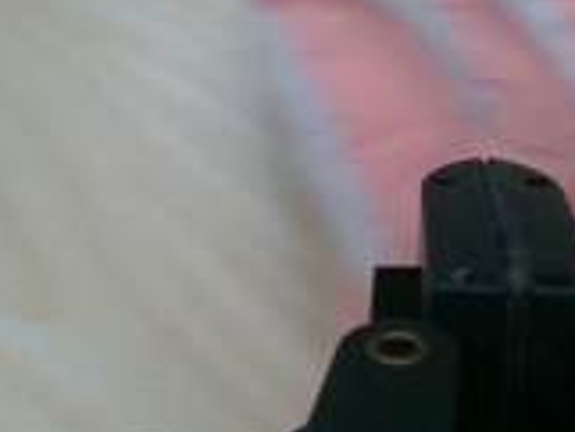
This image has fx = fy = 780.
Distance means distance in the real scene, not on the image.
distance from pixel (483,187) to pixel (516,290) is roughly 3.1 cm
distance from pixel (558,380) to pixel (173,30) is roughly 15.8 cm
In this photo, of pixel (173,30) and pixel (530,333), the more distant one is pixel (173,30).
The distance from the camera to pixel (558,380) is 7.5 cm.
